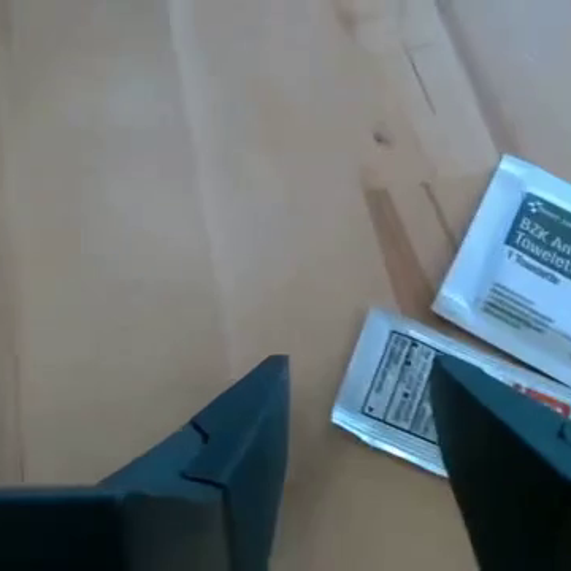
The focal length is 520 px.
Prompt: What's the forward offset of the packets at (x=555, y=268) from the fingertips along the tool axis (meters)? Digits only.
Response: 0.037

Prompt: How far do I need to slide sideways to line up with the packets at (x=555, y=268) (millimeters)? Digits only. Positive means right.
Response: 56

